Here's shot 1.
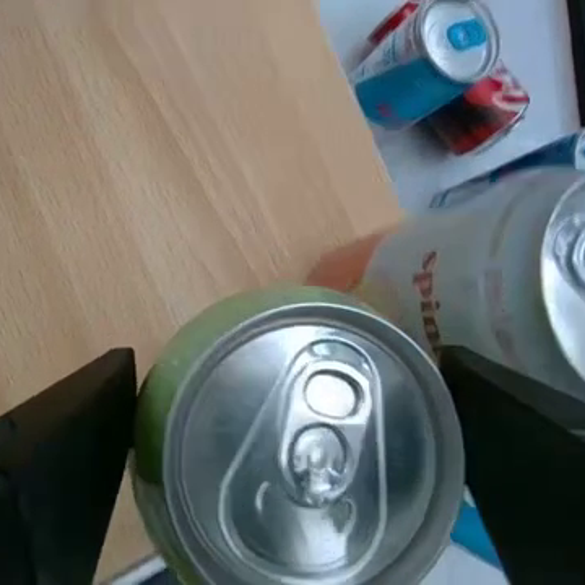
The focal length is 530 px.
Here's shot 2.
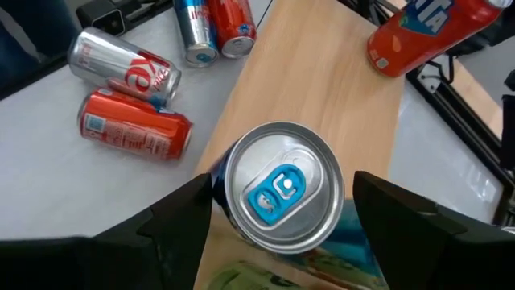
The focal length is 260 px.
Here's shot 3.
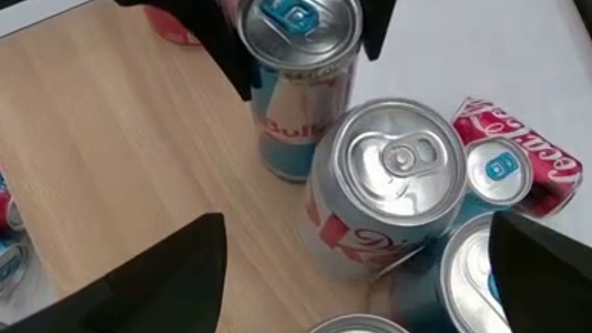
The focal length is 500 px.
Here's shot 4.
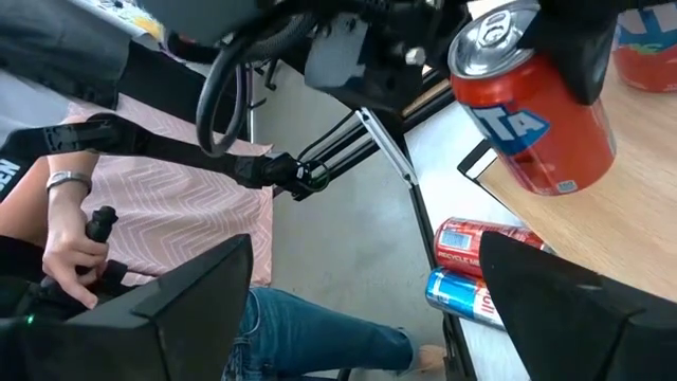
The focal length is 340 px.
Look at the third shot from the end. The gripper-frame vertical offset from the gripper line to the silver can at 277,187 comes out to 0.8 centimeters up.
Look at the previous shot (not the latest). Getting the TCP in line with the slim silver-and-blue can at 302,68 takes 1.5 centimeters to the left and 2.1 centimeters up.
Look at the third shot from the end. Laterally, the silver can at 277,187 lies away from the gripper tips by 0.3 centimeters to the left.
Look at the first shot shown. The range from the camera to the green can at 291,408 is 9.0 centimeters.
